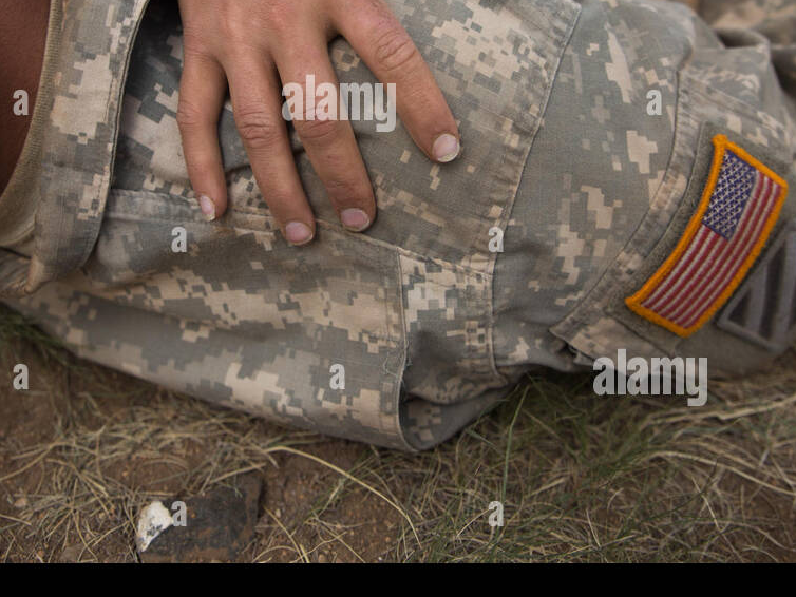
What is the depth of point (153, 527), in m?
0.538
